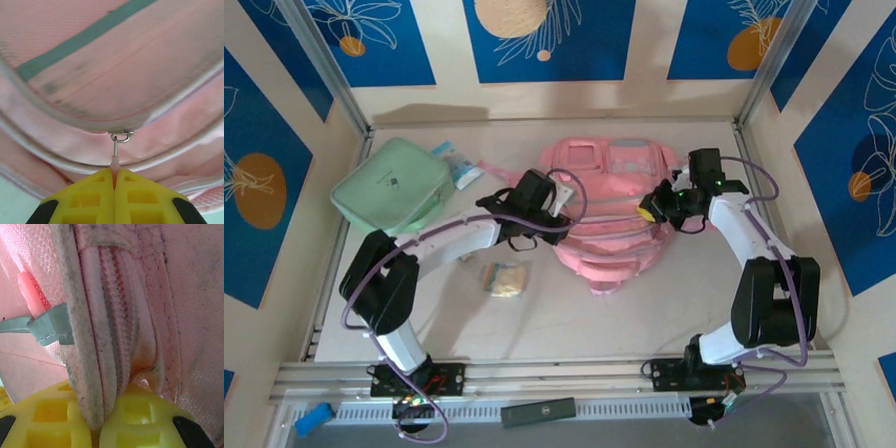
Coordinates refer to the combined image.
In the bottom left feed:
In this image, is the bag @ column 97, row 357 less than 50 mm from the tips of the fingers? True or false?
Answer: true
